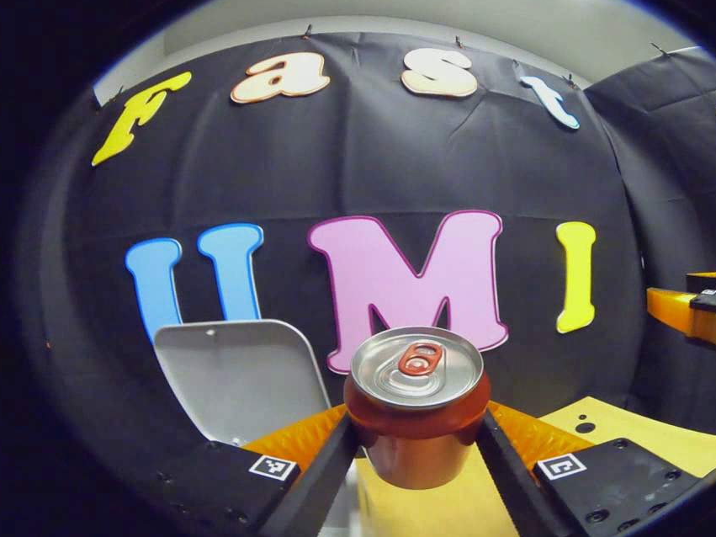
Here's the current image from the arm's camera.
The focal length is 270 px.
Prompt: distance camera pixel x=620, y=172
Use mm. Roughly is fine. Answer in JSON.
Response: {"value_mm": 474}

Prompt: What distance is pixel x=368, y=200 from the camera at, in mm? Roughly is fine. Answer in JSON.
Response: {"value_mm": 466}

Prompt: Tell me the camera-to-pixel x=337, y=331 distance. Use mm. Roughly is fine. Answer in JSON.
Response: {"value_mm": 466}

